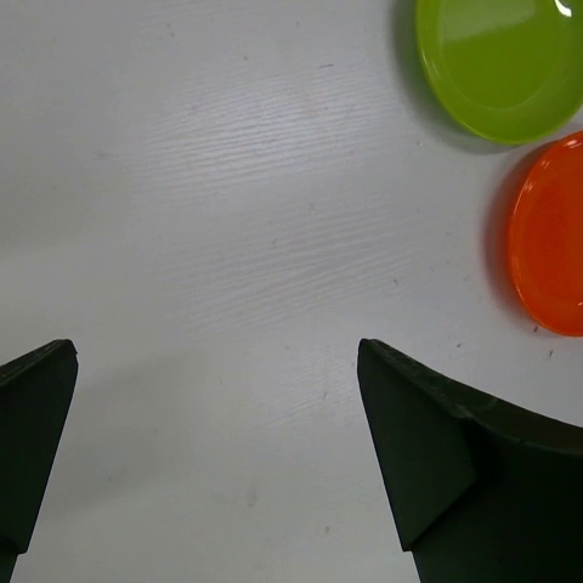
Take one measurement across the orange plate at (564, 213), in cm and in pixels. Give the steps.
Real size ≈ 13.9 cm
Opposite edges: (562, 140), (562, 333)
Apparent size = 333 − 140 = 193 px
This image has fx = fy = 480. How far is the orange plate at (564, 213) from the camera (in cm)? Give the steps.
Depth = focal length × real size / apparent size = 480 × 13.9 / 193 = 34.6 cm
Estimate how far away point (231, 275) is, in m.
0.29
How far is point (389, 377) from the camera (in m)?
0.12
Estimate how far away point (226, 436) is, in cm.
30.8
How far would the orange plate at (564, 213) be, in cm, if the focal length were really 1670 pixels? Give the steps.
Depth = focal length × real size / apparent size = 1670 × 13.9 / 193 = 120.3 cm
